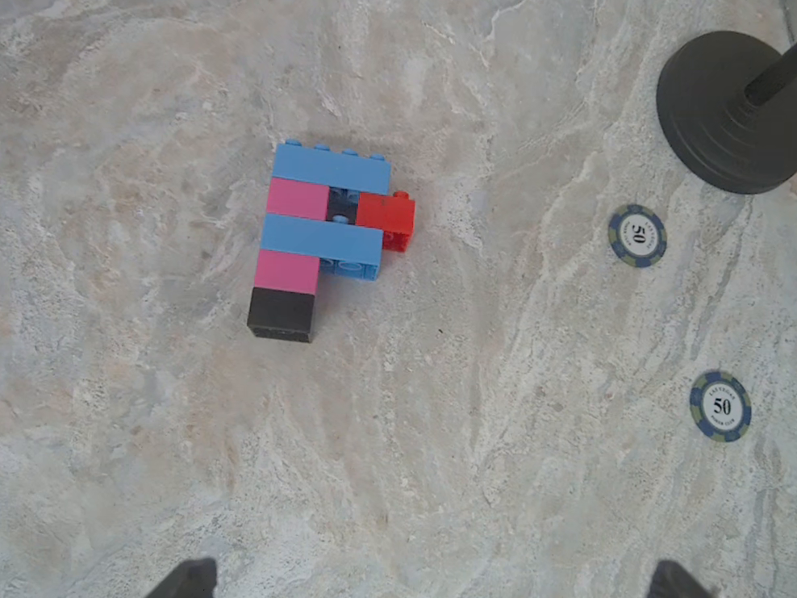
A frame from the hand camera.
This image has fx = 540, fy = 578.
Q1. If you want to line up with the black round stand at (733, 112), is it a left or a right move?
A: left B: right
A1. B

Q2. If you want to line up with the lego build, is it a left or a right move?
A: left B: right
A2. A

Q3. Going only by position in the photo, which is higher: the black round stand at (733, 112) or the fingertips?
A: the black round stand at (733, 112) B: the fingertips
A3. A

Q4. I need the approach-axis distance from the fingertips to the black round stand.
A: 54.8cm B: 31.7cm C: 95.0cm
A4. B

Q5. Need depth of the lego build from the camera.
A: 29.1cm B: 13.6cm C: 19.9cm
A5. A

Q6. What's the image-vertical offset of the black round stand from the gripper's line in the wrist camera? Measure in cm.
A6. Up by 1.4cm

